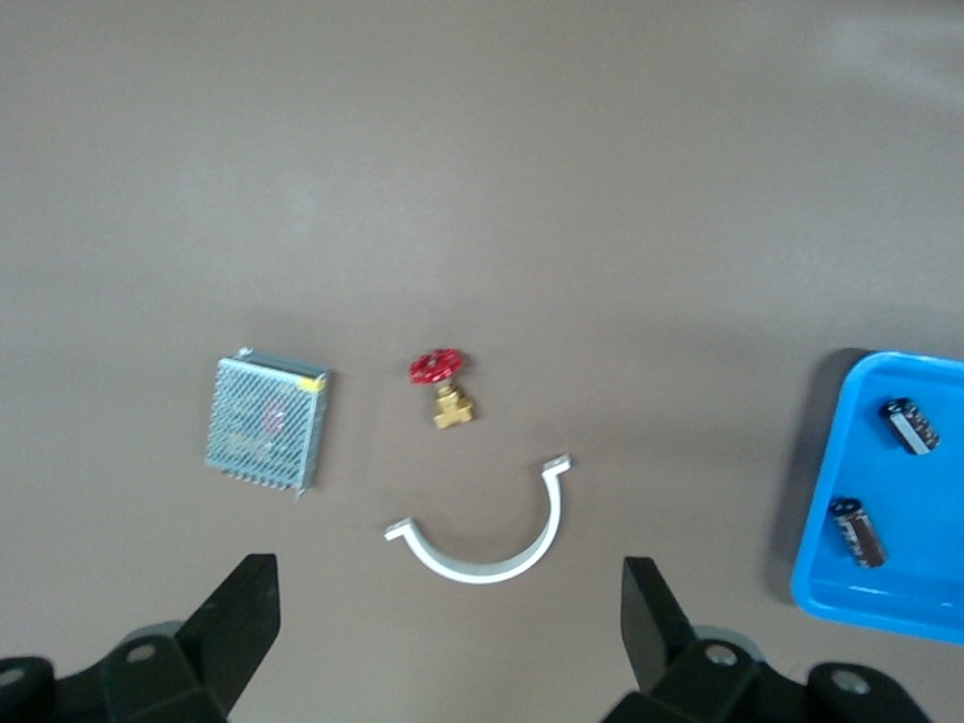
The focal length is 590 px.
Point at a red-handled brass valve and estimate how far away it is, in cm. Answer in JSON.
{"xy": [437, 368], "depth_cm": 54.3}
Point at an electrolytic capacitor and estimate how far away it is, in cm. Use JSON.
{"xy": [848, 512], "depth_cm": 54.3}
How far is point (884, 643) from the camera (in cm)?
58.8
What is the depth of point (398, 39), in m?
0.538
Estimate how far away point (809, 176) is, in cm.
52.6
